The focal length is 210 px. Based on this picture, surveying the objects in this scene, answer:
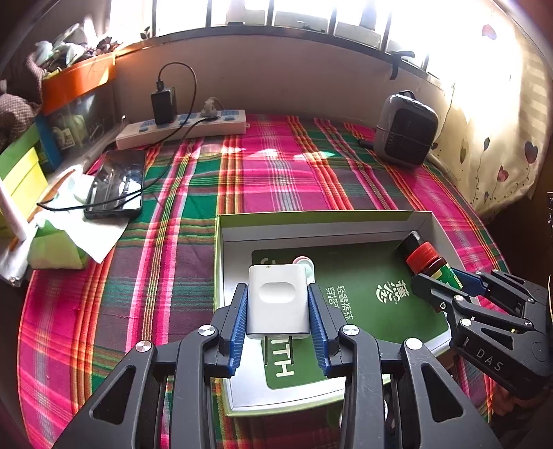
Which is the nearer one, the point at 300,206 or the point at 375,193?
the point at 300,206

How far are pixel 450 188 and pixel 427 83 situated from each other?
31.8cm

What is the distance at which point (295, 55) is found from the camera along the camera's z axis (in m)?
0.349

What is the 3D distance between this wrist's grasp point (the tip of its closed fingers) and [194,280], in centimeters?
7.9

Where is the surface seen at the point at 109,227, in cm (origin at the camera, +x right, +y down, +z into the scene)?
(-17.9, -0.8, 17.7)

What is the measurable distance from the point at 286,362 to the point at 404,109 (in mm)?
392

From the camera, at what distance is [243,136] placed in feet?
1.126

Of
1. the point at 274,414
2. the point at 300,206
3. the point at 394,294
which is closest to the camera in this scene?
the point at 274,414

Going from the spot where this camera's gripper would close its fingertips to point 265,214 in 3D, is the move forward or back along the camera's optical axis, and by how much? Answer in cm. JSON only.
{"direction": "forward", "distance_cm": 4.7}

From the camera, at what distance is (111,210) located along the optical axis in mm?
181

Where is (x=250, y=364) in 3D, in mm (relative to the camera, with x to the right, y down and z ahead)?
(-18, 91, 129)

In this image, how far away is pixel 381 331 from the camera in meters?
0.151

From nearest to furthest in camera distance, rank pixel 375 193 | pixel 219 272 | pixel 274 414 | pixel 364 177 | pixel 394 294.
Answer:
pixel 274 414
pixel 219 272
pixel 394 294
pixel 375 193
pixel 364 177

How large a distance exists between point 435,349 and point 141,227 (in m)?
0.323

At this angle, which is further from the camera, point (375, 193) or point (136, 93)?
point (136, 93)

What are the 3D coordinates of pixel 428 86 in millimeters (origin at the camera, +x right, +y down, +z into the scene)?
(422, -411, 365)

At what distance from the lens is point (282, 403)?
112mm

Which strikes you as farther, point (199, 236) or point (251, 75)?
point (251, 75)

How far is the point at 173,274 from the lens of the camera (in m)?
0.169

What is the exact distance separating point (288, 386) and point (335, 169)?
0.926 feet

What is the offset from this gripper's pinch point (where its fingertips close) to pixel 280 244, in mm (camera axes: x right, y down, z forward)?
(5, -26, 67)

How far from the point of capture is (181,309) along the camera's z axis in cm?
15.1

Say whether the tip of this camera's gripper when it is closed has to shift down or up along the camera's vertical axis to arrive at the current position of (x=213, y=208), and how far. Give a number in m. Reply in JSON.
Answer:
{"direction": "up", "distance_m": 0.063}

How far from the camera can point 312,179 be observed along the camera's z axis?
0.900ft

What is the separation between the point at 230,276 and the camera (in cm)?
17.3

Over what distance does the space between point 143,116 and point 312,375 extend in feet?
2.032

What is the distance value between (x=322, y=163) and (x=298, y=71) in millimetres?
274
